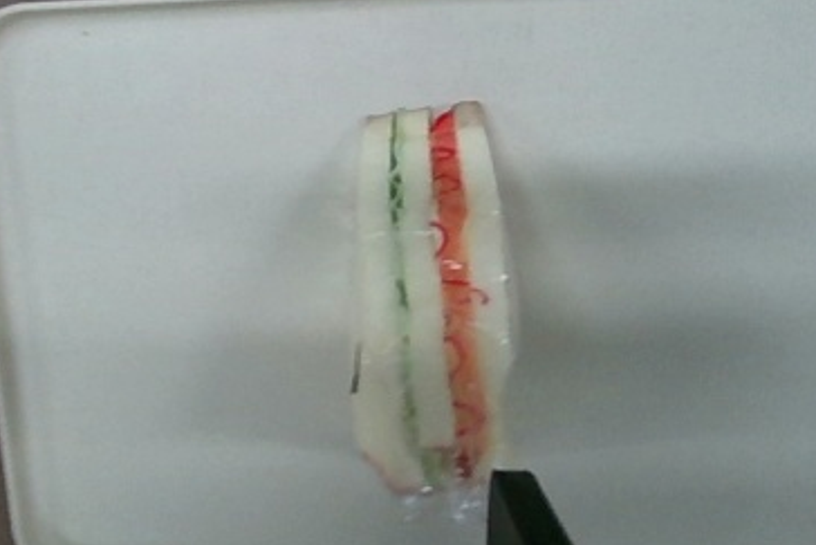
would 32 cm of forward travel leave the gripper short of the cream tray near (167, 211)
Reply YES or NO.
NO
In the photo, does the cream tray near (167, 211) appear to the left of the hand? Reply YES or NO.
YES
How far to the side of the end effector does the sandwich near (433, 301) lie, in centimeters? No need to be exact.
The sideways correction needed to align the end effector with the sandwich near (433, 301) is 6 cm to the right.
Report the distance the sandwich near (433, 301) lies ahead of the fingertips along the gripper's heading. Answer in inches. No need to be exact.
Projected onto the approach axis, the distance from the fingertips to the sandwich near (433, 301) comes to 5 in.
